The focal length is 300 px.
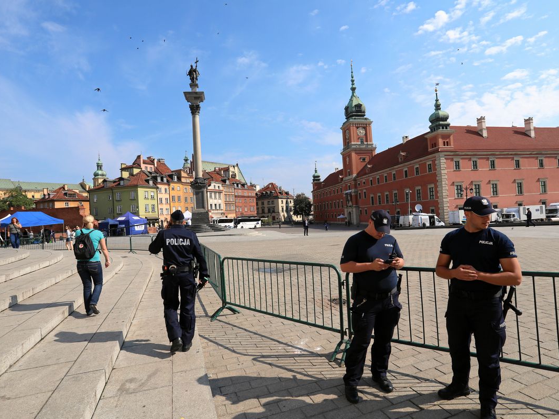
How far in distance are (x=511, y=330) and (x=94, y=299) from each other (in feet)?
21.7

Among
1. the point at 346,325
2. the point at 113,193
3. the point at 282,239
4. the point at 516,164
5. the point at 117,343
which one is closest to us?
the point at 117,343

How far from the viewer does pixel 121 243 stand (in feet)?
69.3

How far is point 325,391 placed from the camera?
10.5 feet

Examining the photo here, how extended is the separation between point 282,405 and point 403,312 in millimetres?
3371

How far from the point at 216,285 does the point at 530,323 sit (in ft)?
19.9

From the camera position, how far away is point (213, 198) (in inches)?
3128

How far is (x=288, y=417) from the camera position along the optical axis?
276 centimetres

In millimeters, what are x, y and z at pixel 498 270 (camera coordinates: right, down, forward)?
(1883, 526, 2628)

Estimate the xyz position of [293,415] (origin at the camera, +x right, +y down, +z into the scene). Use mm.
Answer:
(123, 1897, 2795)

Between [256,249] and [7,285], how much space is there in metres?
12.9

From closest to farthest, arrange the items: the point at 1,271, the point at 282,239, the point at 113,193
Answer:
the point at 1,271, the point at 282,239, the point at 113,193

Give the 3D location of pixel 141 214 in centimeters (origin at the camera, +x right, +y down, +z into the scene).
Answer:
(-2618, 96, 5745)

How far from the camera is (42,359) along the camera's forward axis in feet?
11.4

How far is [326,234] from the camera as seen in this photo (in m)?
33.7

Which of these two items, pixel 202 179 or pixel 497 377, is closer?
pixel 497 377

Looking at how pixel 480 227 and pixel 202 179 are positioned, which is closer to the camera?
pixel 480 227

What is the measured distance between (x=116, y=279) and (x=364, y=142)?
6608 cm

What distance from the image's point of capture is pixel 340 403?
117 inches

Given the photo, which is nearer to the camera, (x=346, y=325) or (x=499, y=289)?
(x=499, y=289)

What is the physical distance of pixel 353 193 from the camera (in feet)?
221

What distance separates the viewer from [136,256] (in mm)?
14382

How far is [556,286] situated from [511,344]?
14.7 ft
